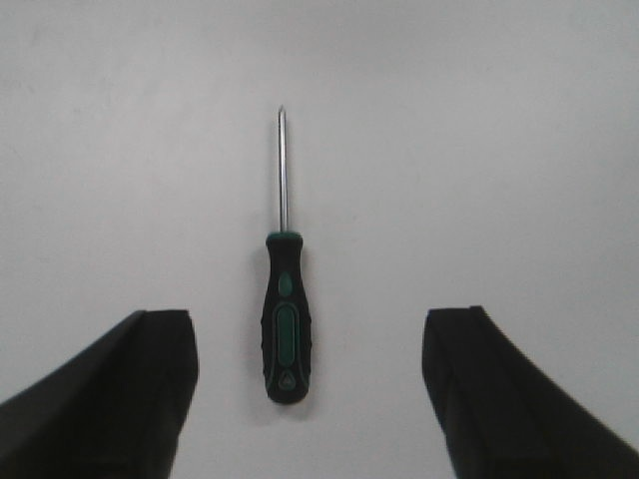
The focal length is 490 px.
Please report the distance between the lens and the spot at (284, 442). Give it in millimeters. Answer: Approximately 314 mm.
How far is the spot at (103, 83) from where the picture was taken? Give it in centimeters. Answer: Maybe 37.9 cm.
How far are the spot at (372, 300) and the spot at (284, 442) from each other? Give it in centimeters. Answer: It comes to 10.8 cm.
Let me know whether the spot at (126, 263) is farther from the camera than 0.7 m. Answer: No.
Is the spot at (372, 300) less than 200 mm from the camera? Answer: No.
